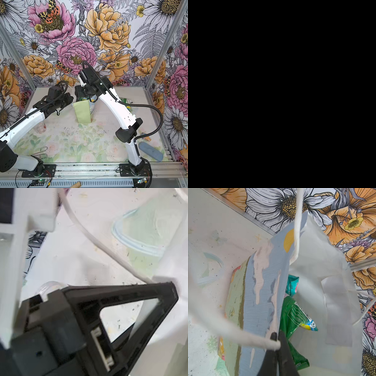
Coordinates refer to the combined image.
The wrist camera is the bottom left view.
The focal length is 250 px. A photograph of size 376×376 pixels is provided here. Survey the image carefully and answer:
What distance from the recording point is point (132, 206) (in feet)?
1.75

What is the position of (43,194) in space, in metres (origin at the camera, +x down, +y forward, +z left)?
(-0.044, 0.150, 0.024)

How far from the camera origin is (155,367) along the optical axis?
19.2 cm

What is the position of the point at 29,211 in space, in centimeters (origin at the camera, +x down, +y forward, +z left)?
(-3.5, 15.1, 3.1)

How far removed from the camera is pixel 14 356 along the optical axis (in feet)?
0.43

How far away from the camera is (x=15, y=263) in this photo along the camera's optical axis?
0.498 feet

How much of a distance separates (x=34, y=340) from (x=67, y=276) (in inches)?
18.66

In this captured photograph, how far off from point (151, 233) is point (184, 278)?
31.3 cm

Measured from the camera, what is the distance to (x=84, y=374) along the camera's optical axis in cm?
14.1

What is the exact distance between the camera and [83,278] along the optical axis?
0.57 metres

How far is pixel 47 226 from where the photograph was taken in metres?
0.16

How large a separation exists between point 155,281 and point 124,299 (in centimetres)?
3.5

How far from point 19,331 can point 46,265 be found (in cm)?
49.9

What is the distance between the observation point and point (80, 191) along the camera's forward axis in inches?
24.79

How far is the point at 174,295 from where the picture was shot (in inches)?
7.28

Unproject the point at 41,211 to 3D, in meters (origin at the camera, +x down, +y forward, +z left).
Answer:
(-0.036, 0.151, 0.025)

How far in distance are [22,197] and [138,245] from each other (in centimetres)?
37.6
